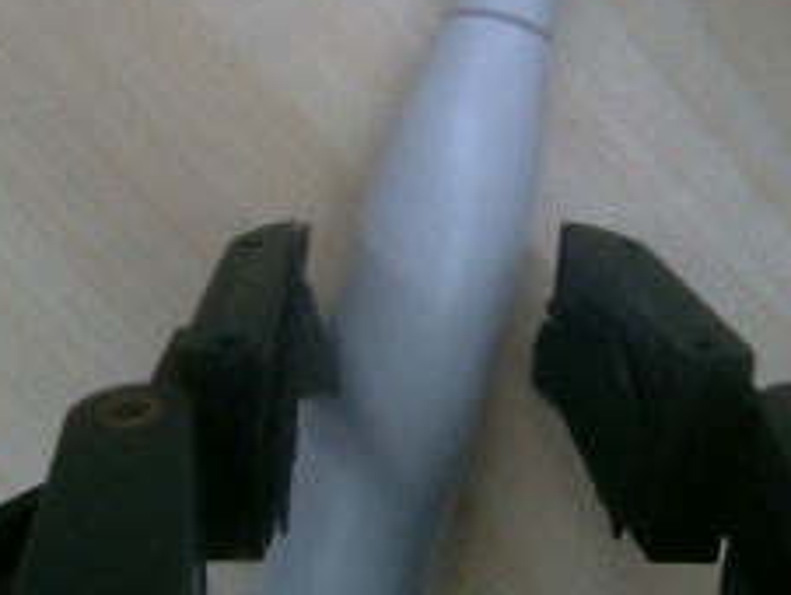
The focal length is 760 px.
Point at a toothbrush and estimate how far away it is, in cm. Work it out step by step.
Pixel: (446, 218)
Edge pixels: (361, 213), (519, 259)
Span in the image = sqrt((519 - 361)^2 + (259 - 213)^2) = 165 px
Real span: about 2.1 cm
Depth = focal length * real span / span in the image = 760 * 2.1 / 165 = 9.7 cm
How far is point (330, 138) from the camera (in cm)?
12.8
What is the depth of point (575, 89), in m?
0.126
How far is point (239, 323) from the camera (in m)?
0.075
